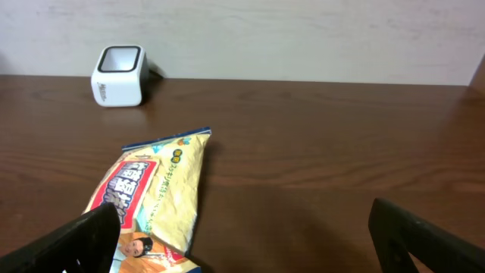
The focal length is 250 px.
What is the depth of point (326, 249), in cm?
23.9
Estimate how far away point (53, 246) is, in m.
0.064
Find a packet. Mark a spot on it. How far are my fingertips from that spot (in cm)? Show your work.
Where the fingertips would meet: pixel (239, 225), depth ≈ 9.5 cm
Packet: pixel (148, 183), depth ≈ 24.7 cm
Forward = object depth - fingertip depth = 24.7 - 9.5 = 15.2 cm
Right of the fingertips ≈ -9.2 cm
Down from the fingertips ≈ 1.3 cm
Distance = √(forward² + right² + down²) = √(15.2² + (-9.2)² + 1.3²) = 17.8 cm
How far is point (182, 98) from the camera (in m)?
0.505
